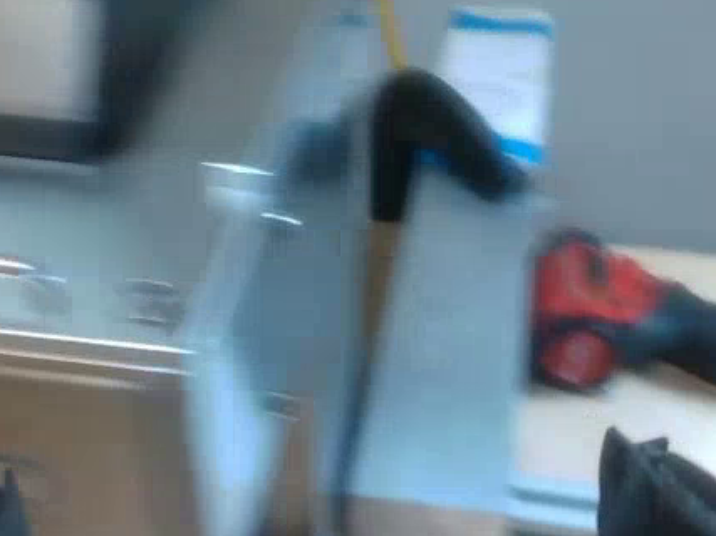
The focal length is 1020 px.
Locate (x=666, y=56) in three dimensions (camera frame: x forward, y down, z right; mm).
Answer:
(961, -190, 277)

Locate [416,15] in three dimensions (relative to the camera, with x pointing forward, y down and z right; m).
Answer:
(1.002, -0.240, 0.055)

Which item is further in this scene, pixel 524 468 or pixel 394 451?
pixel 524 468

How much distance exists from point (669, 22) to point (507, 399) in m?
0.550

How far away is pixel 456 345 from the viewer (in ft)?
1.836

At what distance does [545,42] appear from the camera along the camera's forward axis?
82.6cm

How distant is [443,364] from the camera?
549 mm

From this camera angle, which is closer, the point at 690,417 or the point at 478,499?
the point at 478,499

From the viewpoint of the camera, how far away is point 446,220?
0.647 meters

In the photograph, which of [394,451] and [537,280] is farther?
[537,280]

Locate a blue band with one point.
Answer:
(502, 24)

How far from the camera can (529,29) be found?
2.767 ft

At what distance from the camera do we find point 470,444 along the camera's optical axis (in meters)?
0.506

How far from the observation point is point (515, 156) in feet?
2.307

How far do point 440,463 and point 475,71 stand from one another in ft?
1.263

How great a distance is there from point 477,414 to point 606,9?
564 millimetres

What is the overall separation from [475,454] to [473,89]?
1.153ft

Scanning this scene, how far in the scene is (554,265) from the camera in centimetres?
65.8

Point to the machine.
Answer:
(0, 344)
